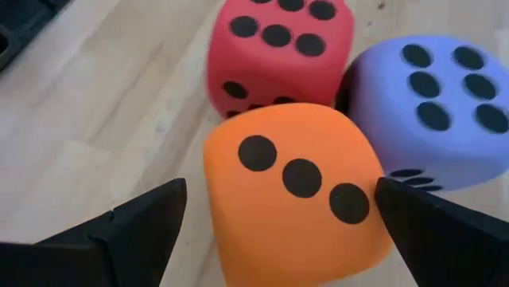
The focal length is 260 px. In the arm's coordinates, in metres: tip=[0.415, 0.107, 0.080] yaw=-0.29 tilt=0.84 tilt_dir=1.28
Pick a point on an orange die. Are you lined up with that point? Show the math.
Orange die: pixel (294, 170)
Spot straight below the gripper: (281, 189)
Error right in the image ≈ 0.005 m
Error up in the image ≈ 0.007 m
Image right, in the arm's axes = (cos(yaw), sin(yaw)) = (cos(-0.29), sin(-0.29)) = (0.958, -0.286)
Image up, in the arm's axes = (-sin(yaw), cos(yaw)) = (0.286, 0.958)
Move = error right * image right + error up * image up = 0.005 * (0.958, -0.286) + 0.007 * (0.286, 0.958) = (0.007, 0.005) m
New position = tip + move = (0.415, 0.107) + (0.007, 0.005) = (0.422, 0.112) m
Length of the move = sqrt(0.007^2 + 0.005^2) = 0.009 m
Lined up (within 0.02 m)? 0.009 < 0.02, so yes
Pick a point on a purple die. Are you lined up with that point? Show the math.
Purple die: pixel (423, 96)
Spot straight below the gripper: (281, 189)
Error right in the image ≈ 0.071 m
Error up in the image ≈ 0.045 m
Image right, in the arm's axes = (cos(yaw), sin(yaw)) = (cos(-0.29), sin(-0.29)) = (0.958, -0.286)
Image up, in the arm's axes = (-sin(yaw), cos(yaw)) = (0.286, 0.958)
Move = error right * image right + error up * image up = 0.071 * (0.958, -0.286) + 0.045 * (0.286, 0.958) = (0.081, 0.023) m
New position = tip + move = (0.415, 0.107) + (0.081, 0.023) = (0.496, 0.130) m
Length of the move = sqrt(0.081^2 + 0.023^2) = 0.084 m
Lined up (within 0.02 m)? 0.084 >= 0.02, so no
